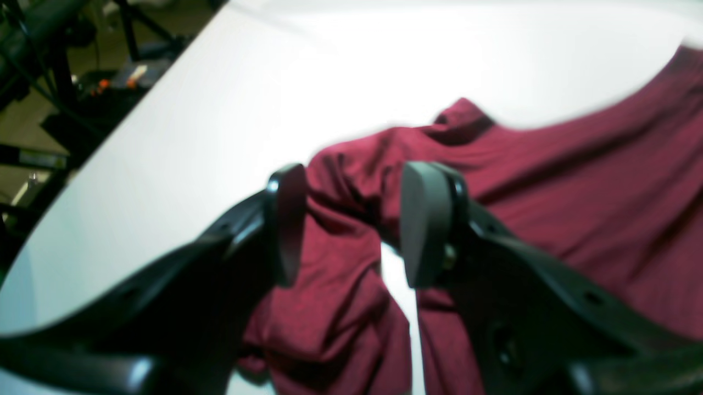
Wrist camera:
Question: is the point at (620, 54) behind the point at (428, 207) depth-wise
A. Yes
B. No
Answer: A.

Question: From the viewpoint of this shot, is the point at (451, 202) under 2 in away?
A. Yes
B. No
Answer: B.

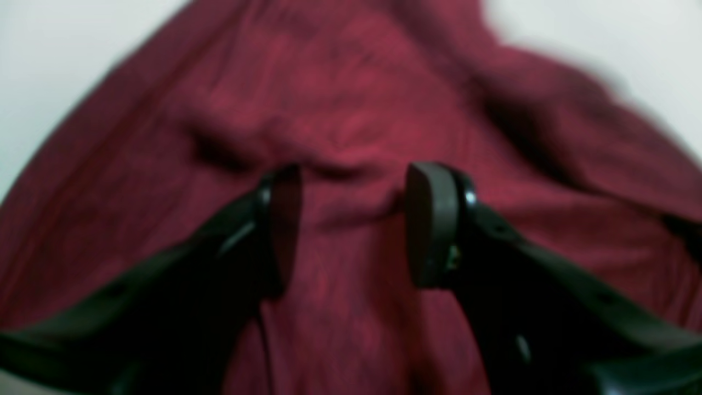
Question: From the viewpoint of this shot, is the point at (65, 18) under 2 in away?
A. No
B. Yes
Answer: A.

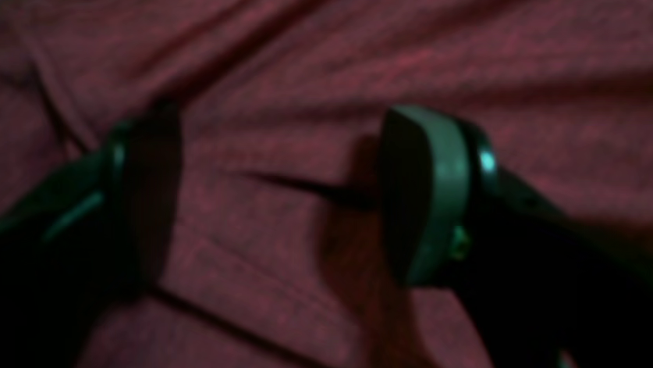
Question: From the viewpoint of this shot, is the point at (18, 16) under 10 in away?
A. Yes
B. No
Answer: A.

